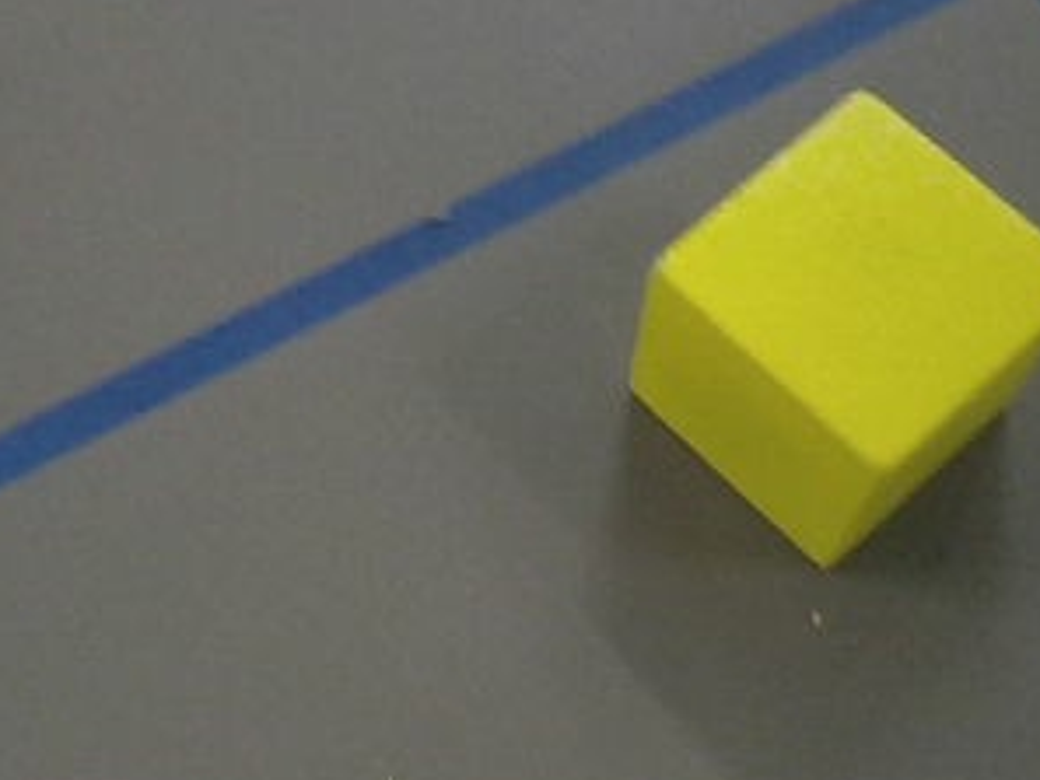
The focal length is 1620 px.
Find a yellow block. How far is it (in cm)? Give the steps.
Position in the image: (859, 306)
Edges: (712, 461), (975, 180)
Size in pixels = sqrt((975 - 712)^2 + (461 - 180)^2) = 385 px
Real size ≈ 6.4 cm
Distance = focal length * real size / size in pixels = 1620 * 6.4 / 385 = 26.9 cm
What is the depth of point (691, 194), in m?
0.314
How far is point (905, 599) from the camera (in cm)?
29.1
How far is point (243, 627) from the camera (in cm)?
28.9
